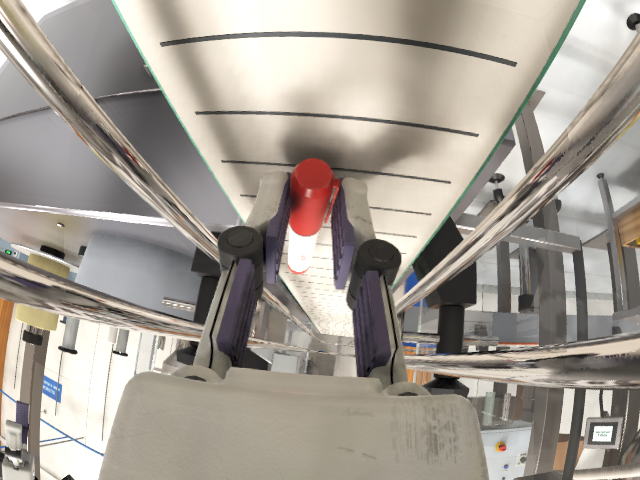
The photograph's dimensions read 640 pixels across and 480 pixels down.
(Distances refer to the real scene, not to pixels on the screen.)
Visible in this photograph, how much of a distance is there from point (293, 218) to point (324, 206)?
0.02m

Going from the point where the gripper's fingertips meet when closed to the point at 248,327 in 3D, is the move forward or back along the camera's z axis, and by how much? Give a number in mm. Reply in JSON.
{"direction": "back", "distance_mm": 36}

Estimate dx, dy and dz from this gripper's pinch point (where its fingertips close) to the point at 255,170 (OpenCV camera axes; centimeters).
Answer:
(-3.0, -2.6, 2.9)

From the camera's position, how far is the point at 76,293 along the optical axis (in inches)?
2.62

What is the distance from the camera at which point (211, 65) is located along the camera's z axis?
98mm

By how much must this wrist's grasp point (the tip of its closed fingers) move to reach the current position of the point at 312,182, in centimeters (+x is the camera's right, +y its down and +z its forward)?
(0.1, -1.2, -1.2)

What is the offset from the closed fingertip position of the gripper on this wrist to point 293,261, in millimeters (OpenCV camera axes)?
(-14, 24, 84)

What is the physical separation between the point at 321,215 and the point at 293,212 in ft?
0.04

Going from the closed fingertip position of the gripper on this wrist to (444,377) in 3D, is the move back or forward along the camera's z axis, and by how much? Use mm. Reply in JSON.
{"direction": "forward", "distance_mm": 125}

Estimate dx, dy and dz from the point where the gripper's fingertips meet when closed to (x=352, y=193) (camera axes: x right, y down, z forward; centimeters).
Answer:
(1.7, -0.9, -0.7)

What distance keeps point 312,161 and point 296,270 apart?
0.411 ft

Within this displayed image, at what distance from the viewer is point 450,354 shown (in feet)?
0.39

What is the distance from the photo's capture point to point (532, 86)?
3.36 inches

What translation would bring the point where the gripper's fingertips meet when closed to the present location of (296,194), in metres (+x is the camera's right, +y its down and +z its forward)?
(-0.006, -0.008, -0.008)

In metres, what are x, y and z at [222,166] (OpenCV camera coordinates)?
(-0.052, -0.039, 0.164)

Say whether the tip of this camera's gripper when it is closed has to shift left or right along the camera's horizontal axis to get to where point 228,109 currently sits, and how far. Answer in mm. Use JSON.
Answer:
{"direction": "left", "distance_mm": 33}

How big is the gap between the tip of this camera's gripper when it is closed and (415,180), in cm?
5.7

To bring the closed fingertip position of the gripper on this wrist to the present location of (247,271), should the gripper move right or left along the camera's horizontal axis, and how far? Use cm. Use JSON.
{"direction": "left", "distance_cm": 1.7}

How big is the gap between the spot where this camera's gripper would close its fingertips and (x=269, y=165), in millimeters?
42

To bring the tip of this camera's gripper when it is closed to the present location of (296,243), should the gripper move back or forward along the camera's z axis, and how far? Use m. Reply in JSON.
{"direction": "forward", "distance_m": 0.047}
